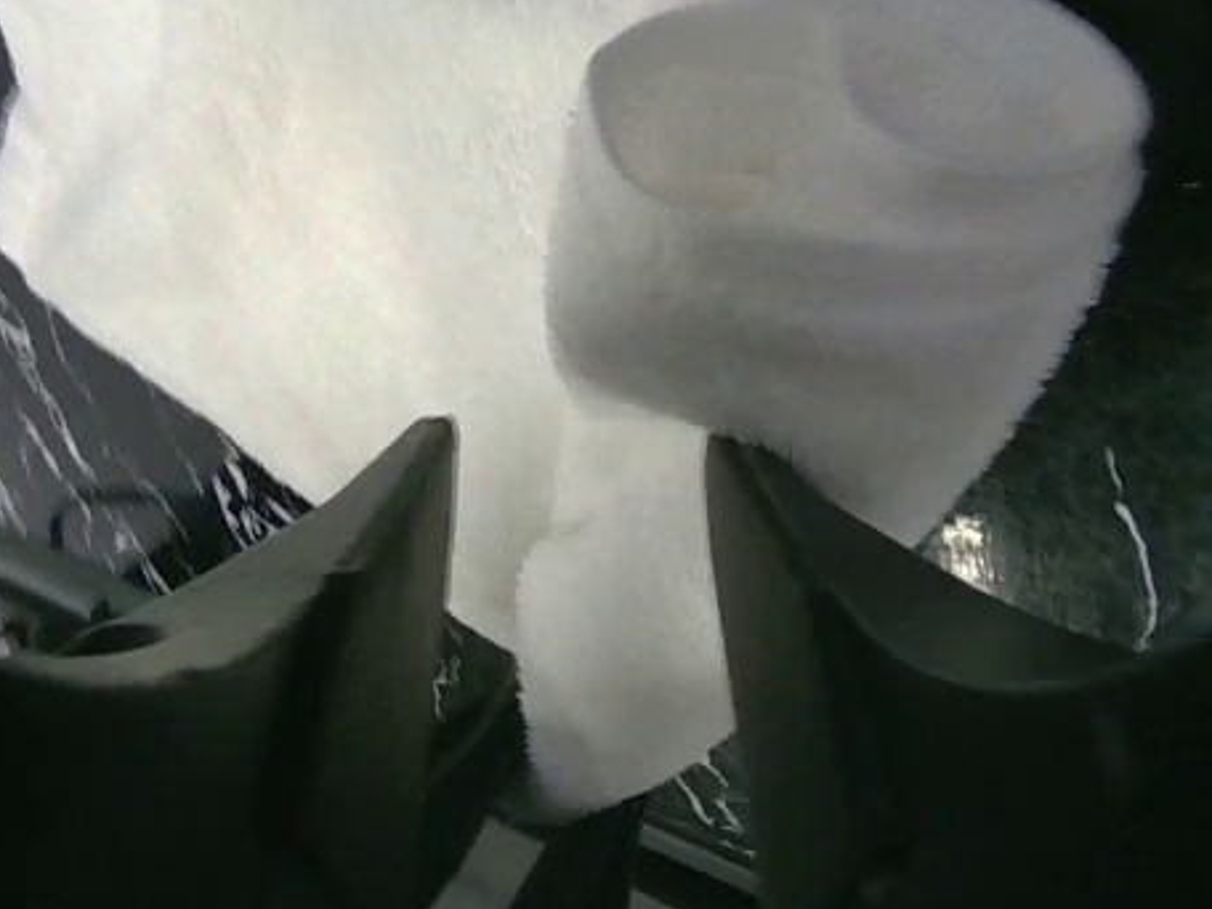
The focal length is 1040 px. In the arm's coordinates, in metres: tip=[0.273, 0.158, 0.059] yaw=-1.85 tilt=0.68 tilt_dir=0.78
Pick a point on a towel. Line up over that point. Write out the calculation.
Towel: at (463, 91)
Where the gripper would land: (733, 303)
Offset right in the image ≈ -0.045 m
Offset up in the image ≈ 0.034 m
Image right, in the arm's axes = (cos(yaw), sin(yaw)) = (cos(-1.85), sin(-1.85)) = (-0.276, -0.961)
Image up, in the arm's axes = (-sin(yaw), cos(yaw)) = (0.961, -0.276)
Move = offset right × image right + offset up × image up = -0.045 × (-0.276, -0.961) + 0.034 × (0.961, -0.276) = (0.045, 0.034) m
Target = tip + move = (0.273, 0.158) + (0.045, 0.034) = (0.318, 0.192) m
Distance to move = √(0.045² + 0.034²) = 0.056 m
Lined up to begin with (within 0.02 m)? 0.056 ≥ 0.02, so no
